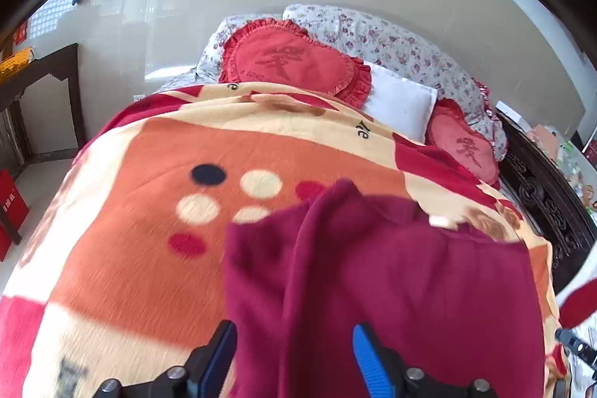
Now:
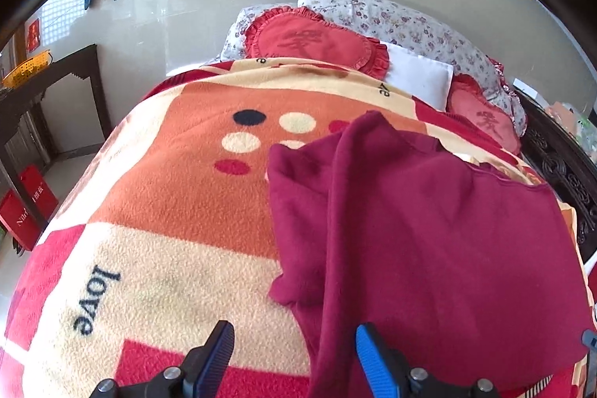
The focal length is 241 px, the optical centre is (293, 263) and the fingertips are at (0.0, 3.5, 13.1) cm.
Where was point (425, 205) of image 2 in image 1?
[391, 292]
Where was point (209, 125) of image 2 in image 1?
[164, 182]
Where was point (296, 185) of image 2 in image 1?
[253, 279]
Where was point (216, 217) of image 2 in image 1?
[172, 314]
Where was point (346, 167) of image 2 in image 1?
[307, 258]
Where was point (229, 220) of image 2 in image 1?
[185, 317]
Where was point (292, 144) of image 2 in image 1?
[253, 213]
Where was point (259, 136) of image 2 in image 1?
[218, 200]
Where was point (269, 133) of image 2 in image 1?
[229, 197]
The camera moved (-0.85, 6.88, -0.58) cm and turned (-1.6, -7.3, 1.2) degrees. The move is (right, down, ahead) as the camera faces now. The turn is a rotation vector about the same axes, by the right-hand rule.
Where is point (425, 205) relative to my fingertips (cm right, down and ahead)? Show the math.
In image 1: (391, 292)
Lens distortion: too large to triangulate
Estimated depth ≈ 17.3 cm
Right of the camera ≈ 10.9 cm
Down from the camera ≈ -4.8 cm
From the fingertips = (right, down, depth) - fingertips = (10.9, -4.8, 17.3) - (0.0, 3.5, 13.1) = (10.9, -8.3, 4.2) cm
Would the fingertips close on that exact spot? no
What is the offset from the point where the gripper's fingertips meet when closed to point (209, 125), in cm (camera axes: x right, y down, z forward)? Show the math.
In image 1: (164, 182)
Lens distortion: too large to triangulate
Estimated depth ≈ 22.2 cm
Right of the camera ≈ -9.3 cm
Down from the camera ≈ -15.2 cm
From the fingertips = (right, down, depth) - fingertips = (-9.3, -15.2, 22.2) - (0.0, 3.5, 13.1) = (-9.3, -18.7, 9.1) cm
Would the fingertips close on that exact spot? no
